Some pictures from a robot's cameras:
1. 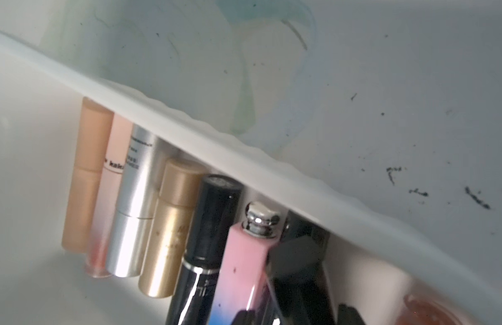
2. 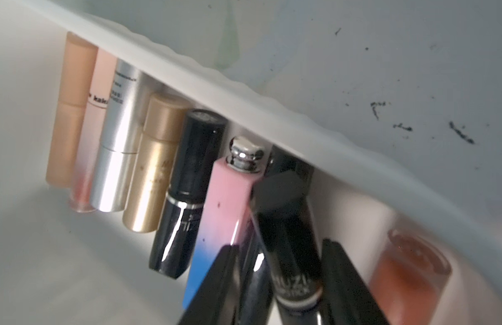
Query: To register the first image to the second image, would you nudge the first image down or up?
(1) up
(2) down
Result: 1
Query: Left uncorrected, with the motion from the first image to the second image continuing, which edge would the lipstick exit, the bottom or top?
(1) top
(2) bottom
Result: 1
